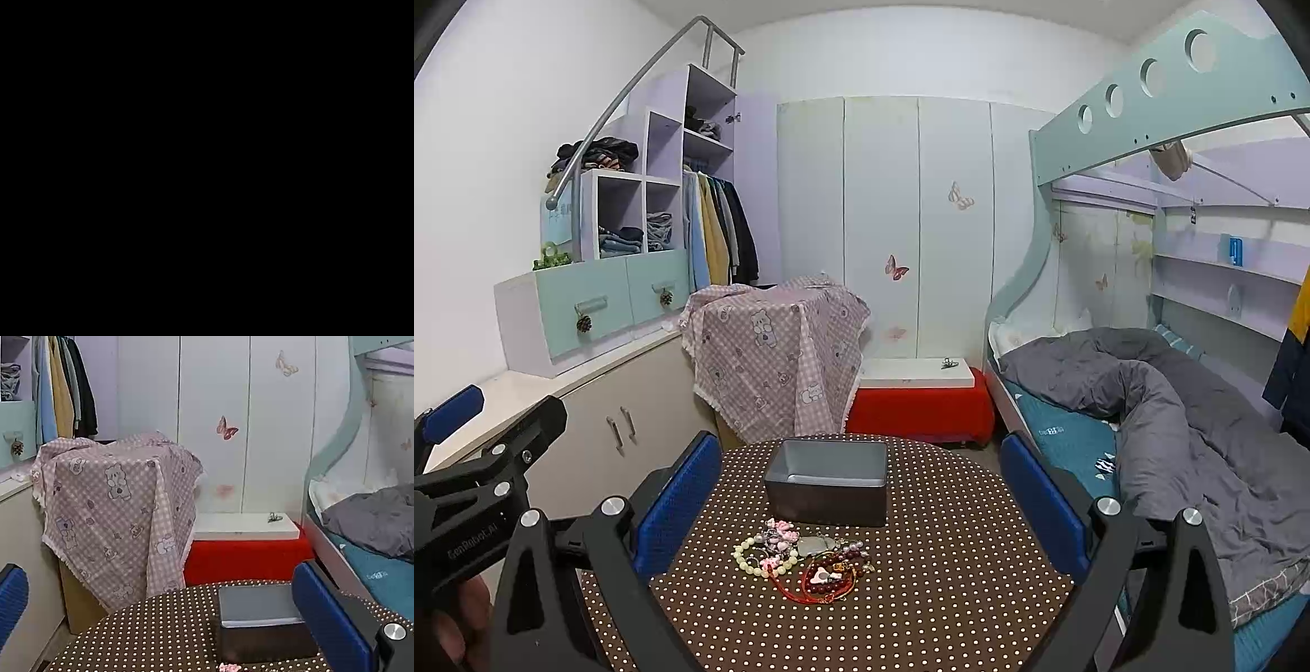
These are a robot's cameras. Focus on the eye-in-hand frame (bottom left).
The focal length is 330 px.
The distance from the camera to the spot at x=402, y=467 is 186 centimetres.
In camera coordinates, the spot at x=396, y=659 has a depth of 6 centimetres.
The distance between the lens and the spot at x=360, y=431 is 180 centimetres.
Between the spot at x=113, y=524 and the spot at x=268, y=543, the one that lies farther from the camera is the spot at x=268, y=543.
